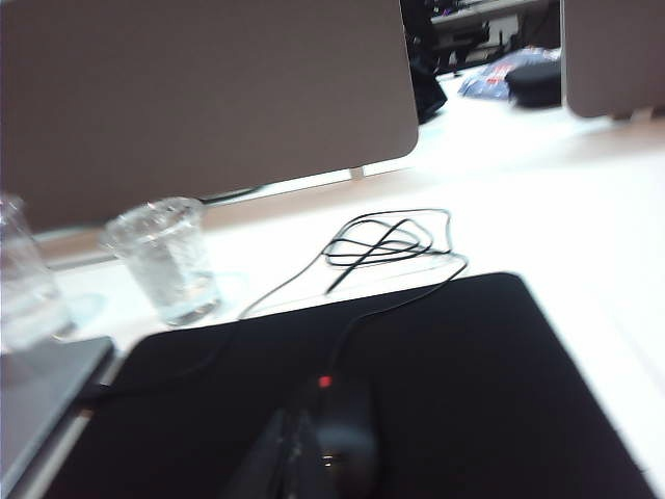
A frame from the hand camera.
The 3D distance between the point at (316, 280) and the point at (603, 226) comes to 28 centimeters.
The actual distance between the point at (90, 265) and the point at (212, 176) is close to 22 centimeters.
In camera coordinates, the point at (384, 466) has a depth of 27 centimeters.
Weighing the point at (90, 265) against the point at (155, 220) for camera distance, the nearer is the point at (155, 220).
The depth of the point at (333, 75) is 65 centimeters.
